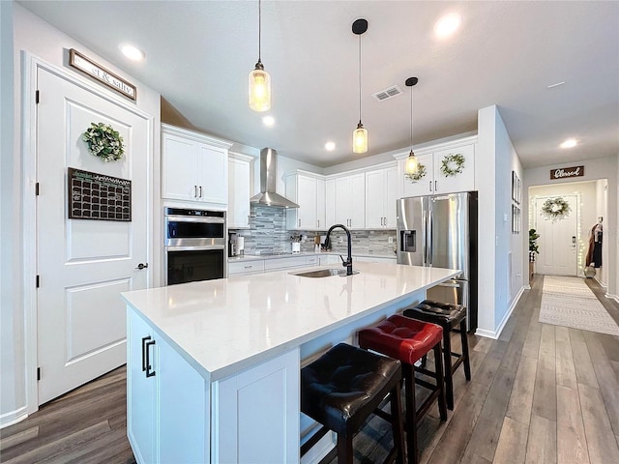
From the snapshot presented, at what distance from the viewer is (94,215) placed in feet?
6.94

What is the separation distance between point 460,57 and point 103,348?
3.80 metres

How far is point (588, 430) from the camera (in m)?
1.60

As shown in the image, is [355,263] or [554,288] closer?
[355,263]

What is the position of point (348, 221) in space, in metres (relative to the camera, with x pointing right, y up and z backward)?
(0.72, 0.19, -4.79)

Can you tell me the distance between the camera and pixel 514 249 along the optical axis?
4398 millimetres

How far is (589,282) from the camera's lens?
622 centimetres

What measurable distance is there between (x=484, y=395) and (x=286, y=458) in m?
1.79

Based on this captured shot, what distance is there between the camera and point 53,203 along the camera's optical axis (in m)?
1.88

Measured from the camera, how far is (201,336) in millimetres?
807

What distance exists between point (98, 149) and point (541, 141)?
559 cm

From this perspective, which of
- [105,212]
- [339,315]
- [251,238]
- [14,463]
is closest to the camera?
[339,315]

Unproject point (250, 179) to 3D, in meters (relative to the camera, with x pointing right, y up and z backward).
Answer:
(-0.97, 0.88, -4.34)

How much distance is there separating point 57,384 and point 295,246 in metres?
3.33

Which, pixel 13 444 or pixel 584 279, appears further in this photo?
pixel 584 279

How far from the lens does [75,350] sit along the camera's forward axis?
203 centimetres

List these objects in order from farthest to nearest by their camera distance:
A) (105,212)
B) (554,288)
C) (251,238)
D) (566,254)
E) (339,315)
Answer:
(566,254)
(554,288)
(251,238)
(105,212)
(339,315)

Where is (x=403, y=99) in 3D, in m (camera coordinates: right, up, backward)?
(0.99, 1.40, -2.76)

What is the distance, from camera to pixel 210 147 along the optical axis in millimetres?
3252

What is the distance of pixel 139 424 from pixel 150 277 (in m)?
1.62

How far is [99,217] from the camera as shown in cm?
215

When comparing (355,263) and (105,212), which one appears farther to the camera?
(355,263)

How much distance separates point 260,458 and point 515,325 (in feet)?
12.8
